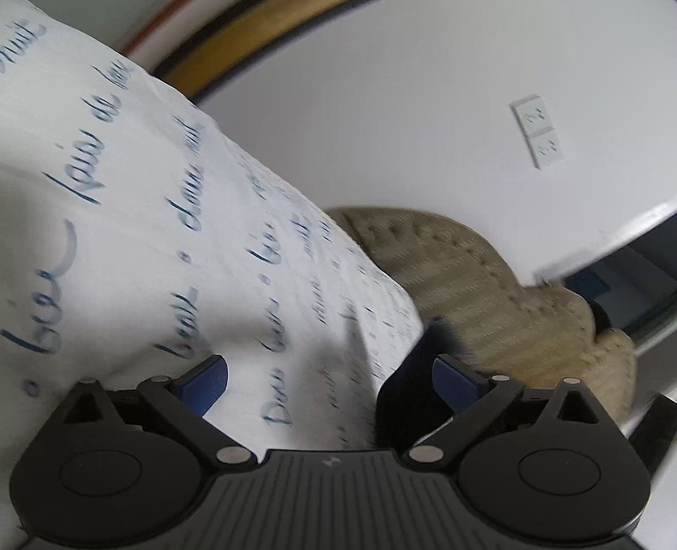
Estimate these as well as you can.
The beige quilted cushion near (488,296) — depth in centimeters? Roughly is fine. Reply in plain English.
The camera depth at the beige quilted cushion near (488,296) is 76 centimeters.

Which of the point at (433,14) and the point at (243,352) is the camera farther from? Reply in plain English.
Between the point at (433,14) and the point at (243,352), the greater distance from the camera belongs to the point at (433,14).

What's the distance from my viewpoint to the point at (424,445) in centimeters? Roughly is fine. Reply in plain English.
The z-distance from the camera to the point at (424,445) is 6 centimeters.

Find the distance between the point at (83,329) and the camera. (in centimeters) Roughly is fine. Reply in plain English.
The depth of the point at (83,329) is 8 centimeters.

